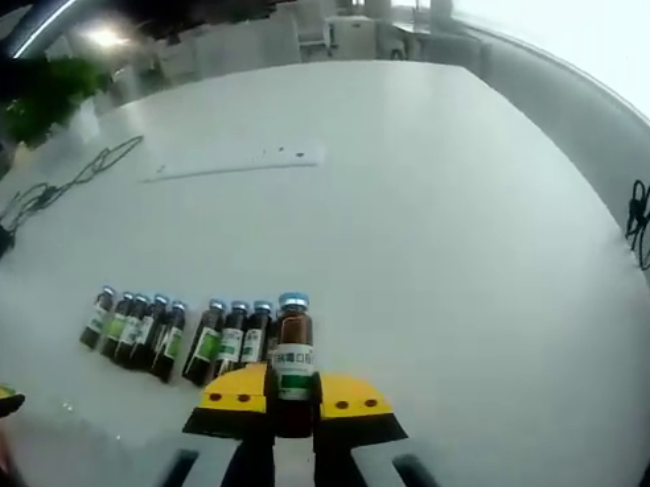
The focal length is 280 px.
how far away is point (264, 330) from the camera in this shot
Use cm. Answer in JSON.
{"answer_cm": 19.0}
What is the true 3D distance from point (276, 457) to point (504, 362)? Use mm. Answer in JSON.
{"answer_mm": 174}
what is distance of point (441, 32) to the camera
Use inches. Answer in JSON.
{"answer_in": 43.8}
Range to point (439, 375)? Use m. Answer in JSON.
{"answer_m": 0.170}
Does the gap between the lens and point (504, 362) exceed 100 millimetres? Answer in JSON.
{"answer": true}
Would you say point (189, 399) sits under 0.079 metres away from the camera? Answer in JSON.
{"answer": false}
